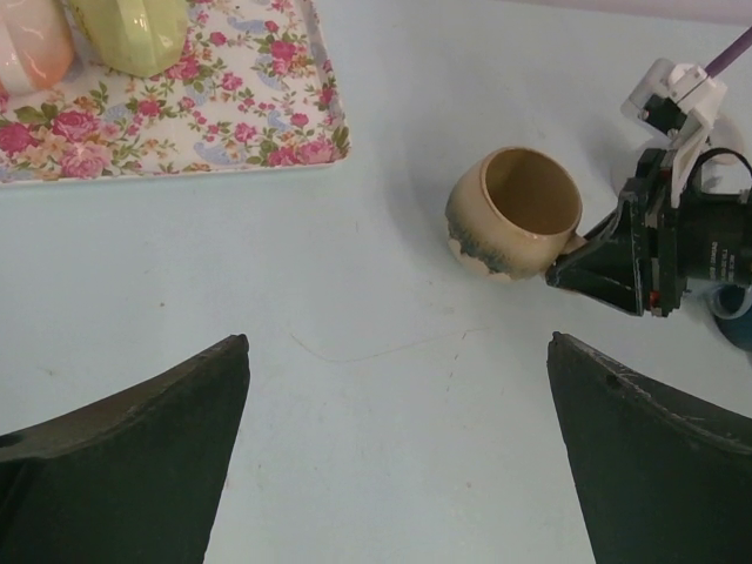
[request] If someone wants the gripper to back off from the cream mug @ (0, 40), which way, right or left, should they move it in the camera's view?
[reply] Right.
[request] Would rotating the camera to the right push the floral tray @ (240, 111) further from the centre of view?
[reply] Yes.
